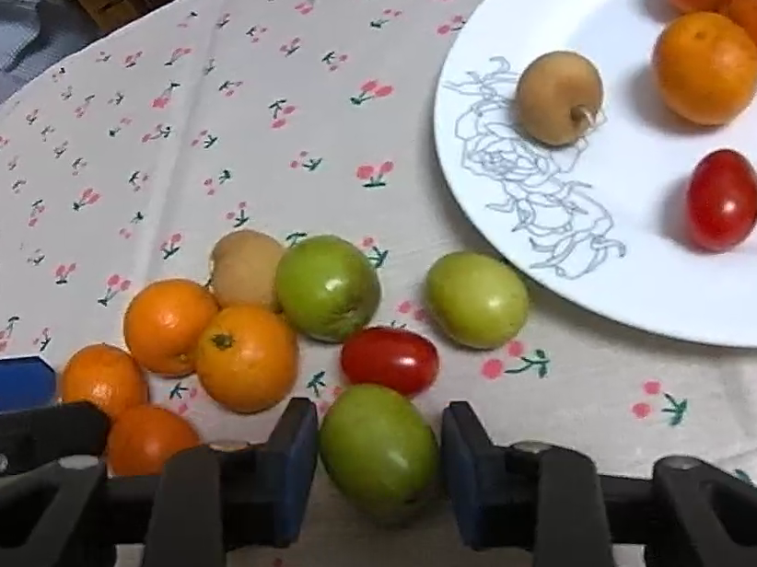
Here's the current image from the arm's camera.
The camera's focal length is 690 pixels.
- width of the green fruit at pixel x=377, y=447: 29 millimetres
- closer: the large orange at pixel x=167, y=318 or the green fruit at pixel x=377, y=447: The green fruit
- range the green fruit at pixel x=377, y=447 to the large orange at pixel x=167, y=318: 96 millimetres
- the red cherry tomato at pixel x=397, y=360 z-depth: 178 millimetres
